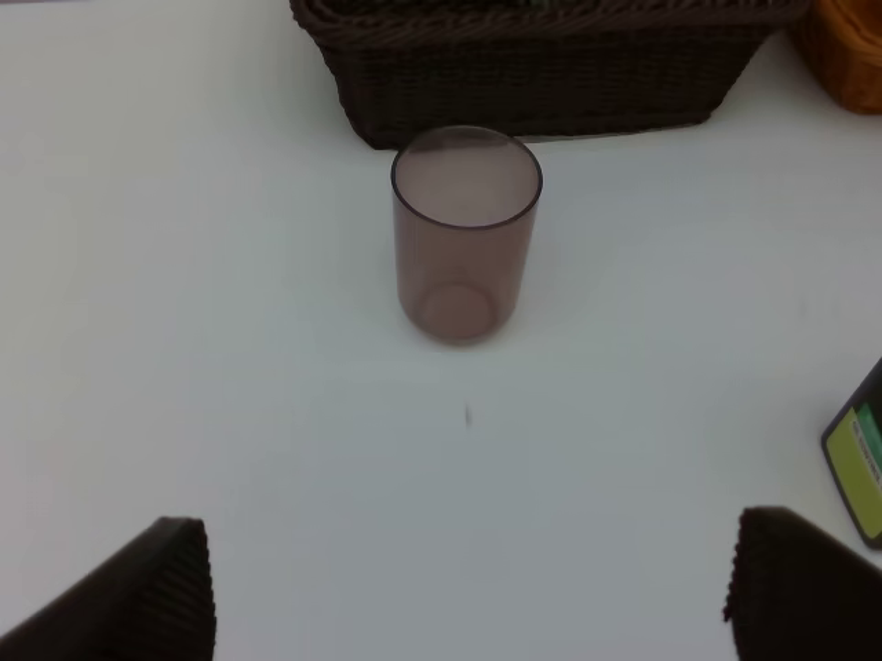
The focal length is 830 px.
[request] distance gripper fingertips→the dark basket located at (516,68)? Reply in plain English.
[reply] That's about 39.6 cm.
